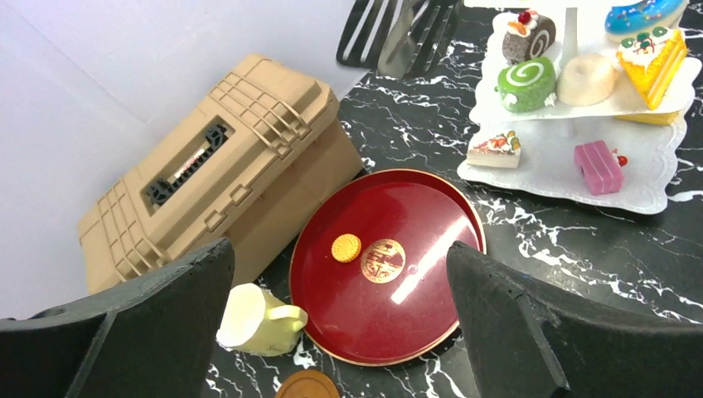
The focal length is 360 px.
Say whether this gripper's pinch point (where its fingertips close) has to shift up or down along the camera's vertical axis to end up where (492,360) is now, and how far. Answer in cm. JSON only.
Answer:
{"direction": "down", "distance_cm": 2.8}

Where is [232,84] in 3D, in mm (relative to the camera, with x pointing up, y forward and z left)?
(192, 585, 184)

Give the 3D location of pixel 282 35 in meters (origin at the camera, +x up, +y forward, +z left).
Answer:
(0.321, 0.686, 0.120)

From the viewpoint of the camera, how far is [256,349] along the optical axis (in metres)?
0.47

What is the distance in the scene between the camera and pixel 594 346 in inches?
2.43

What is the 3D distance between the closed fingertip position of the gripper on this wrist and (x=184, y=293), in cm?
6.5

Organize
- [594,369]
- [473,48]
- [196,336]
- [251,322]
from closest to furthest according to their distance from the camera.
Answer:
[594,369], [196,336], [251,322], [473,48]

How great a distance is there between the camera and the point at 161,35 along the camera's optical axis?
0.58m

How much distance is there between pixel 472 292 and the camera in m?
0.12

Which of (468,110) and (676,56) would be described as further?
(468,110)

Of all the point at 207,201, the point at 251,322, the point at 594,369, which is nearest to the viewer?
the point at 594,369

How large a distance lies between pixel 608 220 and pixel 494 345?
17.14 inches

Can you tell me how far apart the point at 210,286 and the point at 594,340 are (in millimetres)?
109

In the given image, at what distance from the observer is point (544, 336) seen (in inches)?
3.04

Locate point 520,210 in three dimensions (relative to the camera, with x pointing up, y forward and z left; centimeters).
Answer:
(-1.0, 49.0, -24.1)

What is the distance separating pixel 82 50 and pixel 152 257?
0.34m

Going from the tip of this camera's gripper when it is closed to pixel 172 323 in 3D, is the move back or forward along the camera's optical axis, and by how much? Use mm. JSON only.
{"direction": "back", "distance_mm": 54}

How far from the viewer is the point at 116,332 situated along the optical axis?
2.86 inches

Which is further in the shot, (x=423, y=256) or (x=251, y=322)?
(x=423, y=256)

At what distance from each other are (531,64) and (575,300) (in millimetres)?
393

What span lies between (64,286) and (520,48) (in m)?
0.82

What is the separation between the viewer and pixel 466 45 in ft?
2.32

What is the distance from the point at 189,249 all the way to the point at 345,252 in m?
0.23

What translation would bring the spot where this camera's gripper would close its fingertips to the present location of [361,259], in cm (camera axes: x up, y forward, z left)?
(-7.1, 40.8, -2.7)

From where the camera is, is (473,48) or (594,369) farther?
(473,48)

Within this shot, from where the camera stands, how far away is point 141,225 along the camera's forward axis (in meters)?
0.49

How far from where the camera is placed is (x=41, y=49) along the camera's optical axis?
0.50m
